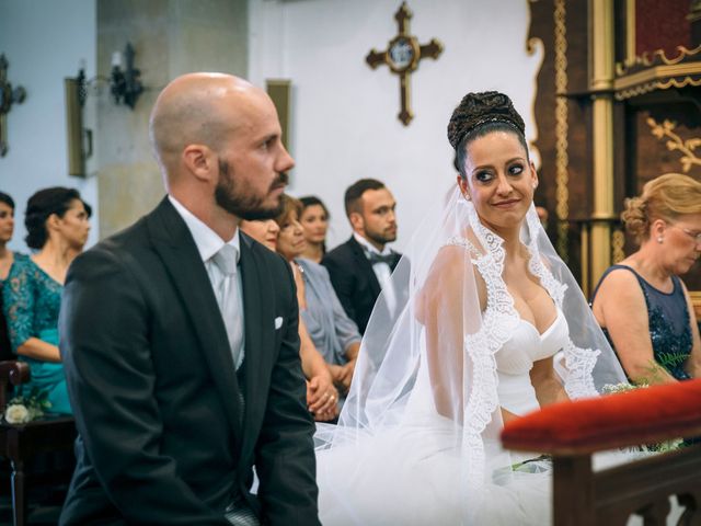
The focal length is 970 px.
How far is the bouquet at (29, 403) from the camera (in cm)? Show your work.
Edges: (3, 418), (48, 395)
Actual size ≈ 26.4 cm
Apparent size = √((48 − 3)² + (418 − 395)²) = 51 px
Depth = focal length × actual size ÷ apparent size = 970 × 26.4 ÷ 51 = 502.1 cm
